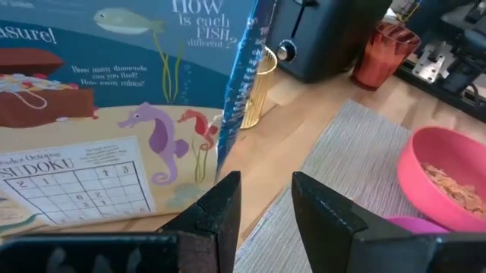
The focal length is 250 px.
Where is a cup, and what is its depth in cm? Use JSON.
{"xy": [393, 42], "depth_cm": 43.7}
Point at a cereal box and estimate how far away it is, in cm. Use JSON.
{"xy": [125, 71], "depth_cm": 13.0}
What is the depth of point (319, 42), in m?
0.41
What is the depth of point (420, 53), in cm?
64.6
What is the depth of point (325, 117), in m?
0.42
